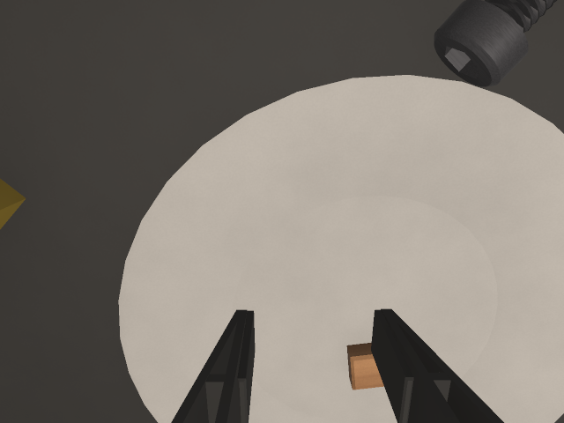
The block @ 362,367 appears at a camera distance of eighteen centimetres.
Looking through the camera, the plate @ 354,242 is about seventeen centimetres away.
The z-distance from the camera to the spot at pixel 505,310 is nineteen centimetres.
The z-distance from the camera to the spot at pixel 515,211 is sixteen centimetres.
By my estimate, the spot at pixel 16,262 is eighteen centimetres from the camera.
The distance between the lens and the spot at pixel 197,356 is eighteen centimetres.
The camera is separated from the spot at pixel 488,204 by sixteen centimetres.
